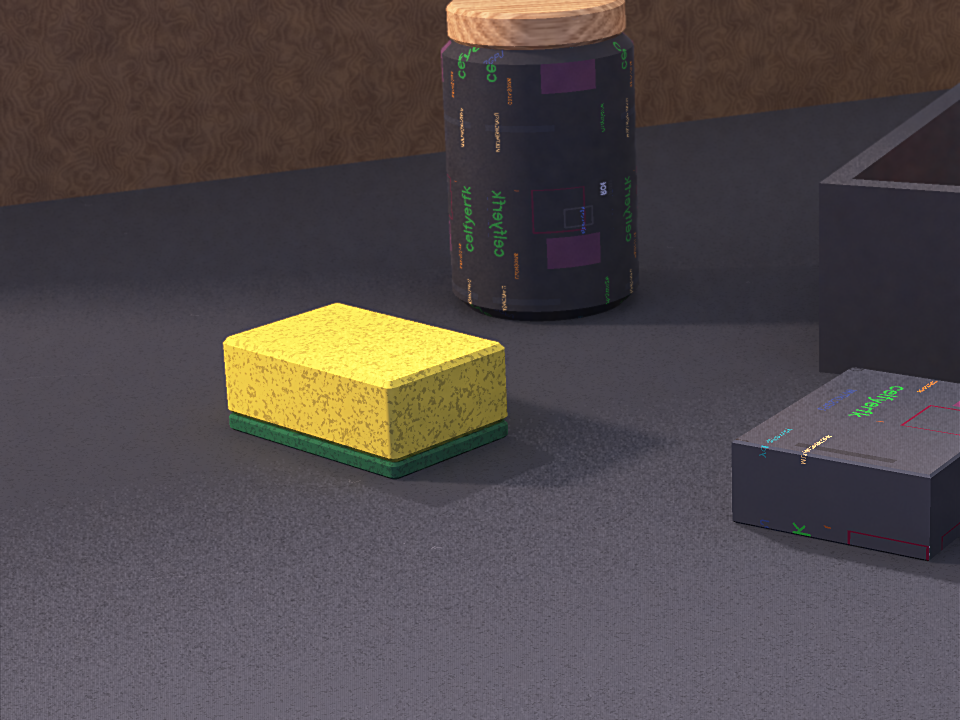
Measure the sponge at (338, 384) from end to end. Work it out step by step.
True size ≈ 10.8 cm
Edge pixels: (224, 356), (507, 426)
Size in the image = sqrt((507 - 224)^2 + (426 - 356)^2) = 292 px
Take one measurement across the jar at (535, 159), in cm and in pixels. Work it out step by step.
True size ≈ 7.9 cm
Edge pixels: (446, 161), (635, 157)
Size in the image = sqrt((635 - 446)^2 + (161 - 157)^2) = 189 px
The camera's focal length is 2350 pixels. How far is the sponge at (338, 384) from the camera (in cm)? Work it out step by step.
Depth = focal length * true size / size in the image = 2350 * 10.8 / 292 = 86.9 cm
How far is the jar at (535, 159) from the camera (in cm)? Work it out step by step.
Depth = focal length * true size / size in the image = 2350 * 7.9 / 189 = 98.2 cm
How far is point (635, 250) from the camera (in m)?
1.002
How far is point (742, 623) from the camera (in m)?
0.688
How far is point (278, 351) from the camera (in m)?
0.844
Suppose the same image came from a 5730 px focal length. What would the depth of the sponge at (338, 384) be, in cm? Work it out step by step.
Depth = focal length * true size / size in the image = 5730 * 10.8 / 292 = 211.9 cm
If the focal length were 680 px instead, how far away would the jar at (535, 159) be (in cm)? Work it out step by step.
Depth = focal length * true size / size in the image = 680 * 7.9 / 189 = 28.4 cm
